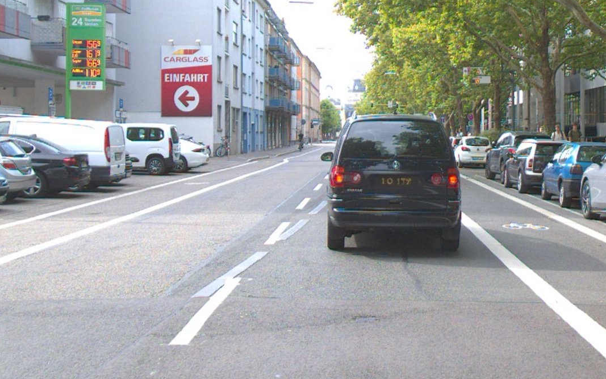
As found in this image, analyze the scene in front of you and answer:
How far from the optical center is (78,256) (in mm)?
11712

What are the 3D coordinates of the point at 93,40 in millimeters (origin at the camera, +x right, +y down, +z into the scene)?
(-8340, -5692, 37441)

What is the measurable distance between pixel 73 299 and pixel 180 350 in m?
2.19

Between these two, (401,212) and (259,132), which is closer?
(401,212)

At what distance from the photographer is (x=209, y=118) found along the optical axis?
55.3 m

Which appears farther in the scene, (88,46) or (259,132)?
(259,132)

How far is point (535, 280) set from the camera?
9.56 metres

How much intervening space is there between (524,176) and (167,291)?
56.3 feet

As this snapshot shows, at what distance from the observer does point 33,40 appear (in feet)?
131

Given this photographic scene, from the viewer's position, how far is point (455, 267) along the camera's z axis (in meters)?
10.4

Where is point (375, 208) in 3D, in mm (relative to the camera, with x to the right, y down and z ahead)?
(865, 218, 10958)

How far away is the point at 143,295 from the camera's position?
8.70 meters

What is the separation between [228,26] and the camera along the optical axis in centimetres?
6175

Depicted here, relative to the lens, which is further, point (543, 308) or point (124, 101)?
point (124, 101)

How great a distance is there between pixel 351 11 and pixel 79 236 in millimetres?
35405

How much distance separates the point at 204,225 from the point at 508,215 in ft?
18.9

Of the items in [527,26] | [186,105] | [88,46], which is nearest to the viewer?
[88,46]

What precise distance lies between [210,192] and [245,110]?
148 feet

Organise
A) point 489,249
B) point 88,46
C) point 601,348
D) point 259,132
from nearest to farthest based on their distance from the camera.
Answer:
1. point 601,348
2. point 489,249
3. point 88,46
4. point 259,132

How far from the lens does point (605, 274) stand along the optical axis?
10.1m

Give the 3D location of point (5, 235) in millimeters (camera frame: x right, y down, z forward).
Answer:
(-4558, 659, 14704)

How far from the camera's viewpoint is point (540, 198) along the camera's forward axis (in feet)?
71.7

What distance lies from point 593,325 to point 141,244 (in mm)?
7070
